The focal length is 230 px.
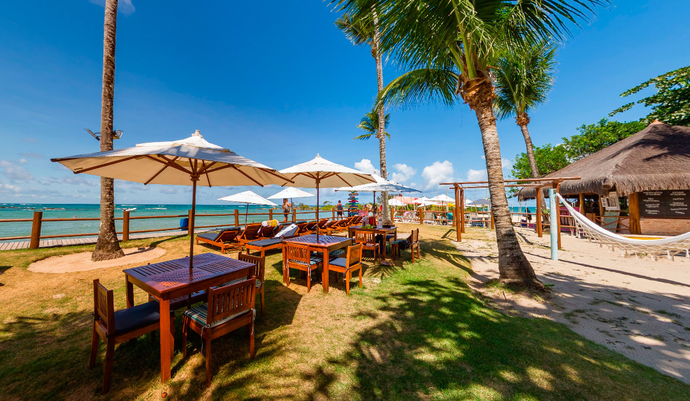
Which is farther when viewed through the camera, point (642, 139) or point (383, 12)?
point (642, 139)

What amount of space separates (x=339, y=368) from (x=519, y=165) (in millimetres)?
26626

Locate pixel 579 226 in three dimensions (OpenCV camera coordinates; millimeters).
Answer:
(10706, 1176, 10680)

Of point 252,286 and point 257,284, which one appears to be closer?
point 252,286

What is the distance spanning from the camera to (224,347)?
108 inches

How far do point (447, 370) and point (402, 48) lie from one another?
16.6 ft

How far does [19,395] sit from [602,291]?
26.1ft

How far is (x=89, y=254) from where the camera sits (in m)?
6.76

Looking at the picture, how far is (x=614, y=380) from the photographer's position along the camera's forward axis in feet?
7.16

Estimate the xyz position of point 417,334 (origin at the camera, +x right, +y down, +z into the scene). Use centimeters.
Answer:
(95, 174, 304)

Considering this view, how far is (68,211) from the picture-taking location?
5275 cm

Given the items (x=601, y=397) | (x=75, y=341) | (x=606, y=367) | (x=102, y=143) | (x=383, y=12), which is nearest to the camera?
(x=601, y=397)

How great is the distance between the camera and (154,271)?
2.87m

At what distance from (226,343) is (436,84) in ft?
23.6

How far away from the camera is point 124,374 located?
7.44 ft

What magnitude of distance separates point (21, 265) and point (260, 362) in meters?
7.21

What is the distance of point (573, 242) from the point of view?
9.41 m

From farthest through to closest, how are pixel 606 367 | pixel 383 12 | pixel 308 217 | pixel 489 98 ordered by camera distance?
pixel 308 217, pixel 489 98, pixel 383 12, pixel 606 367

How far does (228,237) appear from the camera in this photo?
7828 mm

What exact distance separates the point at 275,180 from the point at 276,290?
2.12m

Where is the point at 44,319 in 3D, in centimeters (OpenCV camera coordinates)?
(-426, 169, 332)

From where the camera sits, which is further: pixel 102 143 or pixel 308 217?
pixel 308 217

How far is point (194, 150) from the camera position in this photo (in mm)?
2674
